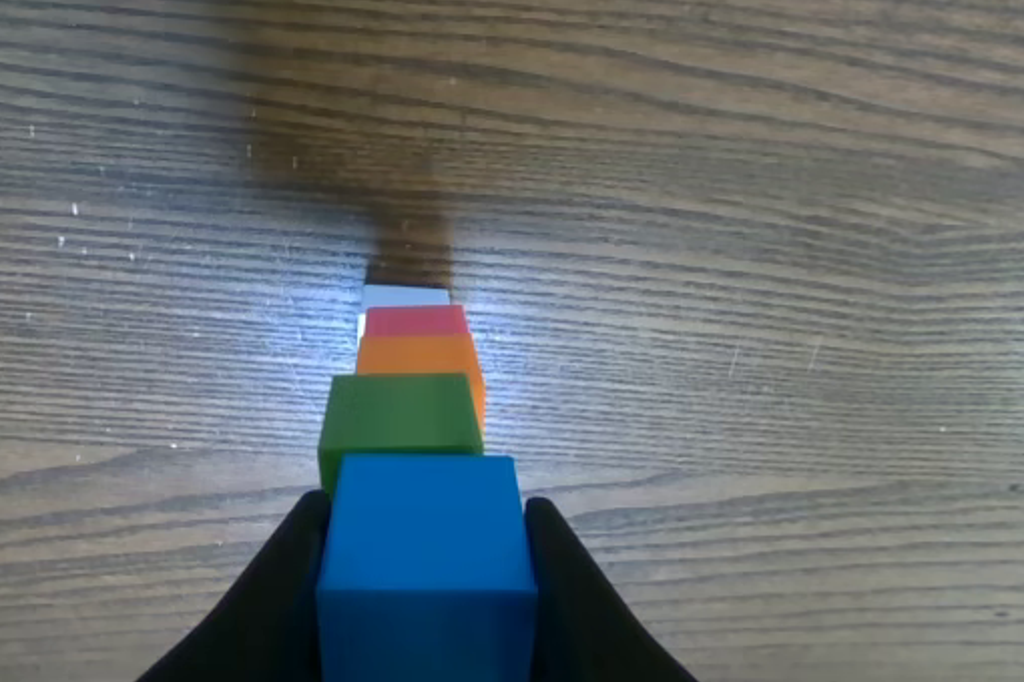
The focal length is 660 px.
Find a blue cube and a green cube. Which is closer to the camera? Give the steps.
Blue cube: pixel (428, 586), depth ~ 7.4 cm
Green cube: pixel (396, 414), depth ~ 10.8 cm
Compare the depths: 7.4 < 10.8
Closer: blue cube
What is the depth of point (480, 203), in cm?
19.1
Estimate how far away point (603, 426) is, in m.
0.22
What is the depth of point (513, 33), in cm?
17.5
